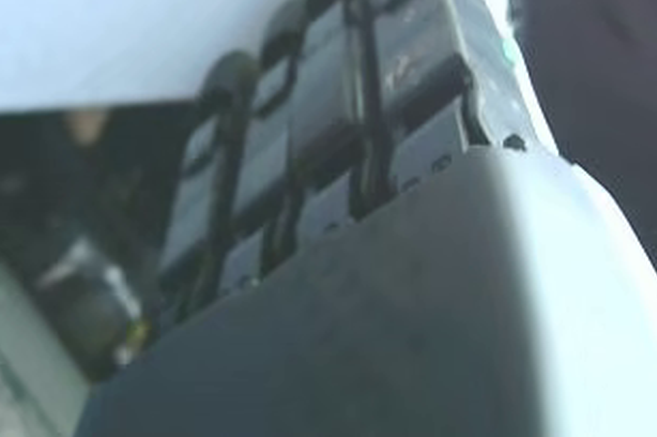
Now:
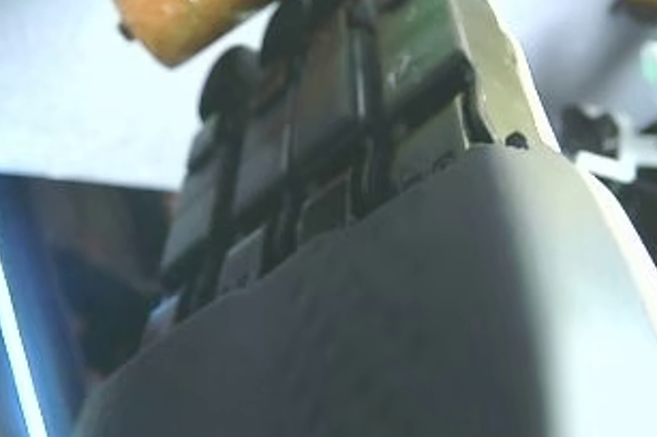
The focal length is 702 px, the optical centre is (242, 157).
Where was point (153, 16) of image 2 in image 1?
out of view
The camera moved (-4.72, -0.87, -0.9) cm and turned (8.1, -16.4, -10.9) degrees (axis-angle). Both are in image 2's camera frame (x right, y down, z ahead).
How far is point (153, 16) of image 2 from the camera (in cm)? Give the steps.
In image 1: out of view, so can't triangulate
Depth ~ 17.9 cm
